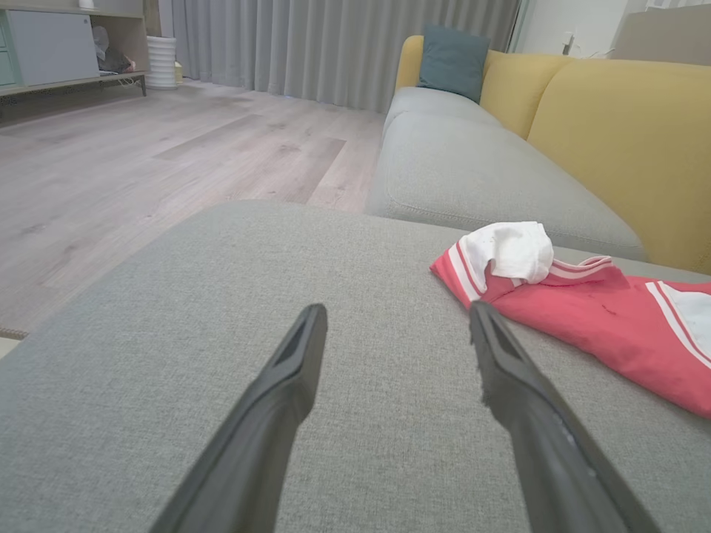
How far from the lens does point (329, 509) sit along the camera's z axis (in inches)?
7.22

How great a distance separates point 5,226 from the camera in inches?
41.77

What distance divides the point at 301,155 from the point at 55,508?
193.7 cm

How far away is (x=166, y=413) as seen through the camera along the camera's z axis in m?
0.222

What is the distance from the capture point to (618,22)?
1474mm

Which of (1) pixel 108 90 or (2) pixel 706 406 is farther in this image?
(1) pixel 108 90

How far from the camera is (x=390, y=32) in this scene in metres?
3.226

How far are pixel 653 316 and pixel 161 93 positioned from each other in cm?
337.5

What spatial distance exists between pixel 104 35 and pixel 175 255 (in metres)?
2.816

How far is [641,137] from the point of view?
78.2cm

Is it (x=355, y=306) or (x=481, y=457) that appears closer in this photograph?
(x=481, y=457)

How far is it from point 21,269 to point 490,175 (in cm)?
111.5

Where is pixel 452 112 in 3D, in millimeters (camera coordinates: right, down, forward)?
(428, -684, 1584)

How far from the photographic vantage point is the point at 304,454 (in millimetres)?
205

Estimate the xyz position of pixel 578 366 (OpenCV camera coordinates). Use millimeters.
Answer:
(177, 80, 266)

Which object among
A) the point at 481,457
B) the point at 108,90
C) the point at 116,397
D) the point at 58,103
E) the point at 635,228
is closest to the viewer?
the point at 481,457

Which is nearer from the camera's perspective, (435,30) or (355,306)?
(355,306)

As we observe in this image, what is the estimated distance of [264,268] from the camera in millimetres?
355

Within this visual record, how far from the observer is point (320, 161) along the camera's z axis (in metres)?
1.935

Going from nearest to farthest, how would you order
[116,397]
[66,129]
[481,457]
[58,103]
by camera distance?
[481,457] → [116,397] → [66,129] → [58,103]

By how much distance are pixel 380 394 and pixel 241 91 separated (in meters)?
3.779

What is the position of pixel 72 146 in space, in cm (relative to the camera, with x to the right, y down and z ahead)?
(-121.2, -51.3, 166.3)

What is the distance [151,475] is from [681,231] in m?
0.870
